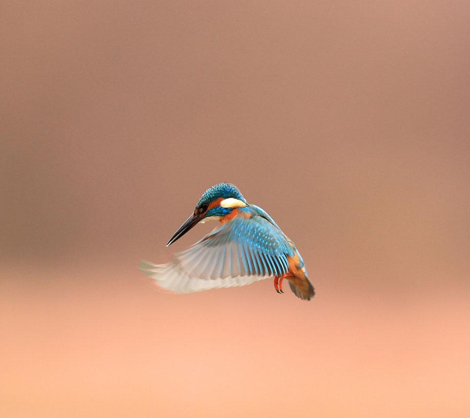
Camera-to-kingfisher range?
I'd say 0.646 meters.
